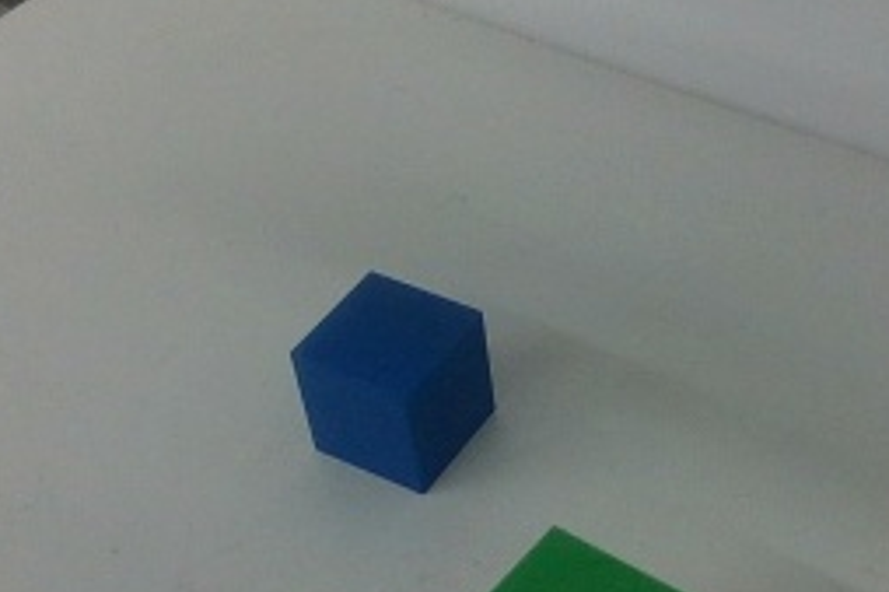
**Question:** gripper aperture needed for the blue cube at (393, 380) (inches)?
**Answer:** About 2.9 in

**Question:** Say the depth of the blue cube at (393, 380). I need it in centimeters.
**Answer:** About 53.8 cm

